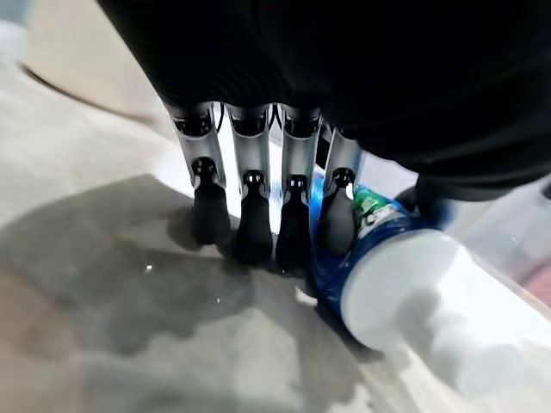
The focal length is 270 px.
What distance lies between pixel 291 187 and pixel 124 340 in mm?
103

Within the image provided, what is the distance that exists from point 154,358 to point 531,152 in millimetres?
142

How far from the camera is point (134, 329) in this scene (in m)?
0.115

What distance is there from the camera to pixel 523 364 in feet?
0.766

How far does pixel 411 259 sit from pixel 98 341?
5.17 inches

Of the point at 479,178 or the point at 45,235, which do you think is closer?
the point at 479,178

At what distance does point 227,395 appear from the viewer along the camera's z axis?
4.55 inches

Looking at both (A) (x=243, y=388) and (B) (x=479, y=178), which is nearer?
(B) (x=479, y=178)

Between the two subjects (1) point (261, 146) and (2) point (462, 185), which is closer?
(2) point (462, 185)

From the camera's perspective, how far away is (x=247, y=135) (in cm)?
12.4

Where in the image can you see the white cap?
(405,285)

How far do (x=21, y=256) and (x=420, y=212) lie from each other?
177 mm

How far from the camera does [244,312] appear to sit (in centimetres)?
14.2

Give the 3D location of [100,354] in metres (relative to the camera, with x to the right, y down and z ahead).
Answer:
(-0.070, 0.050, 0.104)

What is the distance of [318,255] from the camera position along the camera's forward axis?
0.481 ft

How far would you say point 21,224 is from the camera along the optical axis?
0.373 ft

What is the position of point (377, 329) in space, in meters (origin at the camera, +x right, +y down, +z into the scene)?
(0.047, 0.052, 0.131)

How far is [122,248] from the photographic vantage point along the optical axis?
13.1cm
